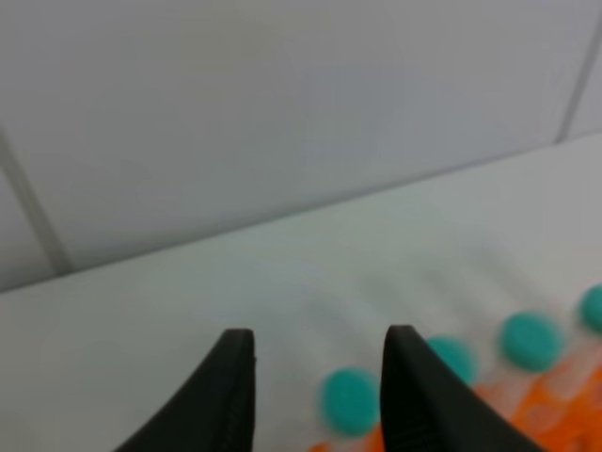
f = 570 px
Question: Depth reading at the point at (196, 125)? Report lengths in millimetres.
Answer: 347 millimetres.

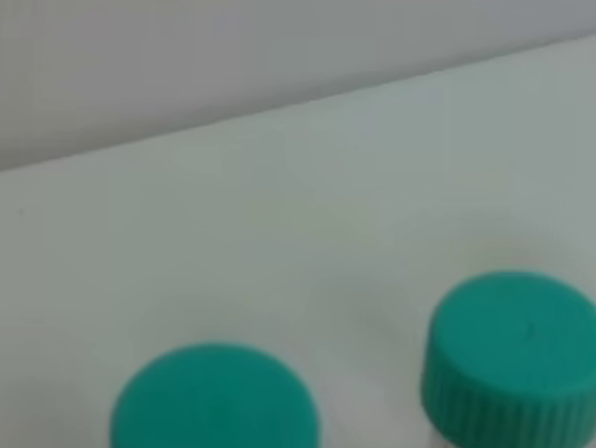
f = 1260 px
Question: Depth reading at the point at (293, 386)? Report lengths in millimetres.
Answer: 131 millimetres.

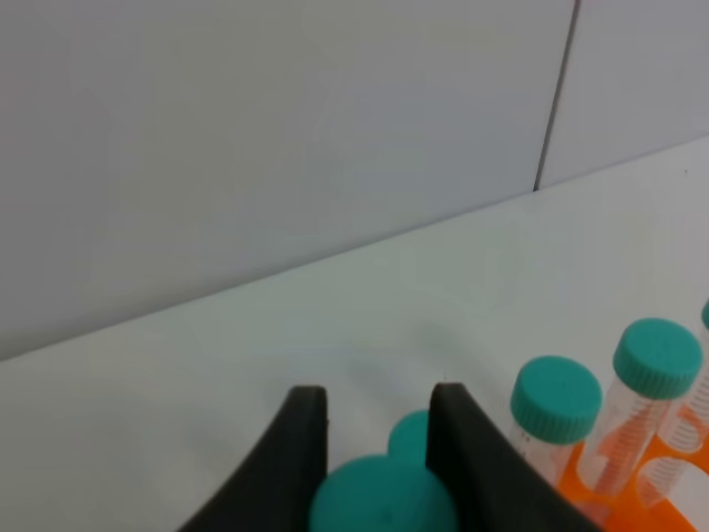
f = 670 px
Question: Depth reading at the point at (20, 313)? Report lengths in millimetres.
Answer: 334 millimetres.

